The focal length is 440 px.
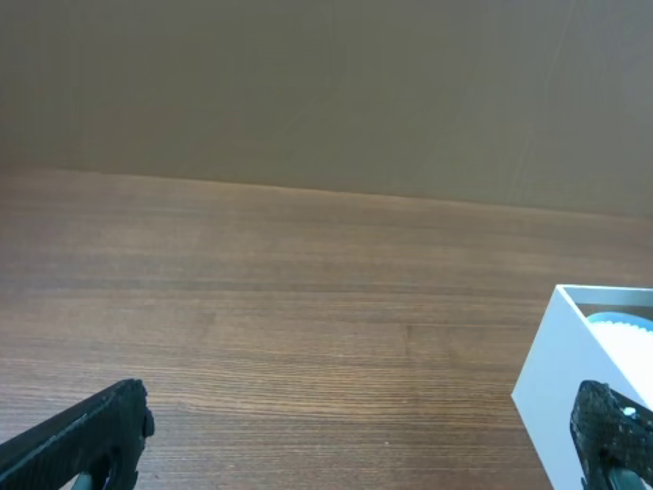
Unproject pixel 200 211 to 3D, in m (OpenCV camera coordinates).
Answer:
(-0.147, -0.039, 0.536)

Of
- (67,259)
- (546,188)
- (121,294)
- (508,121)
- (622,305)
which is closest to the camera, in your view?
(622,305)

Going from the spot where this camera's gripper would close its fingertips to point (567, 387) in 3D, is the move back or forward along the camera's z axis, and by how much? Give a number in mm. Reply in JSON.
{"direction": "forward", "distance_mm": 151}

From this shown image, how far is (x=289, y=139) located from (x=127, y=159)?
0.215 m

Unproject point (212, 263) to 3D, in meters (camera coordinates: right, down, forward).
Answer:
(-0.110, 0.018, 0.443)

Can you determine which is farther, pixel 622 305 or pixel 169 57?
pixel 169 57

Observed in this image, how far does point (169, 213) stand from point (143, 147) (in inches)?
4.88

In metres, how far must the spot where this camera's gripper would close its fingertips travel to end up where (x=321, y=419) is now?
0.213

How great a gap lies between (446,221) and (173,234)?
0.329m

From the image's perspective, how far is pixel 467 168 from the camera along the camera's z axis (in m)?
0.593

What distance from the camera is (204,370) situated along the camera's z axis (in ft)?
1.060

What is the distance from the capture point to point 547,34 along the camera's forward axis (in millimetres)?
503

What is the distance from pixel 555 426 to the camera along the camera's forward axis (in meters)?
0.256

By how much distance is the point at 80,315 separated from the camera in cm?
36.7

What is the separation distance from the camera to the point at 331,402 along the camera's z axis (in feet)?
1.002

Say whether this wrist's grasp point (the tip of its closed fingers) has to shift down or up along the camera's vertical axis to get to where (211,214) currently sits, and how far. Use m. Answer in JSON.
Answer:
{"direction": "up", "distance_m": 0.070}

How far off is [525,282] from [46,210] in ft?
1.735

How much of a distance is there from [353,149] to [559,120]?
0.274m

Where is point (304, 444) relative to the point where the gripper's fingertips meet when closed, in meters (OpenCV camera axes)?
(-0.020, 0.090, 0.181)

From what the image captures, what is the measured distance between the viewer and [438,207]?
0.595m

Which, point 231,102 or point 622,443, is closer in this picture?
point 622,443

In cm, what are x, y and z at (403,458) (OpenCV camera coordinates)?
(4.8, 13.3, 27.0)

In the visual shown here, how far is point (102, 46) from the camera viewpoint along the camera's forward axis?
531mm

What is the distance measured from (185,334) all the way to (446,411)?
206 millimetres

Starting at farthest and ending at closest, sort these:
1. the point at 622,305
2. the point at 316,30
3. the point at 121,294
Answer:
the point at 316,30 > the point at 121,294 > the point at 622,305

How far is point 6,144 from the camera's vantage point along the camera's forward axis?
0.595 meters

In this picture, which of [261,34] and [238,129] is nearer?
[261,34]
